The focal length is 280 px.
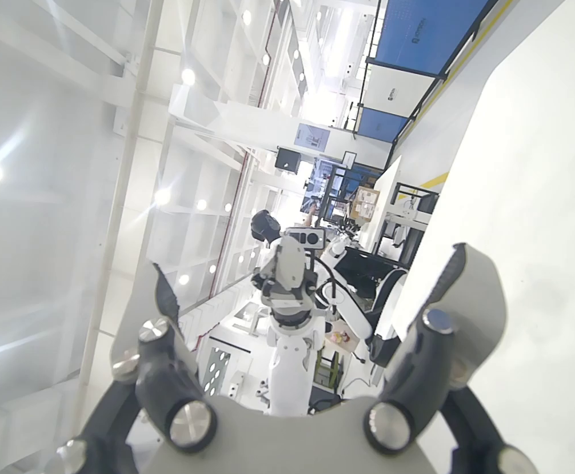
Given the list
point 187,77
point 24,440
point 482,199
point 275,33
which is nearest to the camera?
point 482,199

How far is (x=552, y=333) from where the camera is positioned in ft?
0.682

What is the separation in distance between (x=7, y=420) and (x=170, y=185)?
4181 mm

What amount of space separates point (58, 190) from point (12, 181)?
1.629 feet

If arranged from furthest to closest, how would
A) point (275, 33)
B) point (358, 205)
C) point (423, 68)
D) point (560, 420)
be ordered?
point (275, 33)
point (423, 68)
point (358, 205)
point (560, 420)

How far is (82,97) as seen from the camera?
371.2 centimetres

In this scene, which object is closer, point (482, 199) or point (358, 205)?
point (482, 199)

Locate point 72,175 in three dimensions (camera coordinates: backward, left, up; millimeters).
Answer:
(-3773, 2976, 848)

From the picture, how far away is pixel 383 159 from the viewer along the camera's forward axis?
4640mm

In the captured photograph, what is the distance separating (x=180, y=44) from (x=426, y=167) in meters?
5.336

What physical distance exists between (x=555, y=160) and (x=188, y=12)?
22.700ft

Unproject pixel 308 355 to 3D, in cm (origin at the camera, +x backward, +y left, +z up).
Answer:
(-43.7, -4.3, -20.9)

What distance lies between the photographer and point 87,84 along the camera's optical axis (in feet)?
12.252

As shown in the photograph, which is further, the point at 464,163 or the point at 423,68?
the point at 423,68

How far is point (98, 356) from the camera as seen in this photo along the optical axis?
15.225ft

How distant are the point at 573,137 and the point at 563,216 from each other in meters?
0.088

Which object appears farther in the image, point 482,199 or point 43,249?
point 43,249

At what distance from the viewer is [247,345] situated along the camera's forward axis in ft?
19.702

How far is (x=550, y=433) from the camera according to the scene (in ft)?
0.587

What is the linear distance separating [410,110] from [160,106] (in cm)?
389.1

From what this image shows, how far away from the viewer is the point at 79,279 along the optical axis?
13.935 feet

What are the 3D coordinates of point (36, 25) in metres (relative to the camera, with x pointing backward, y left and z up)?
(-3.256, 2.911, 2.453)

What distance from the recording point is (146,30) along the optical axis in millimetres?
4902
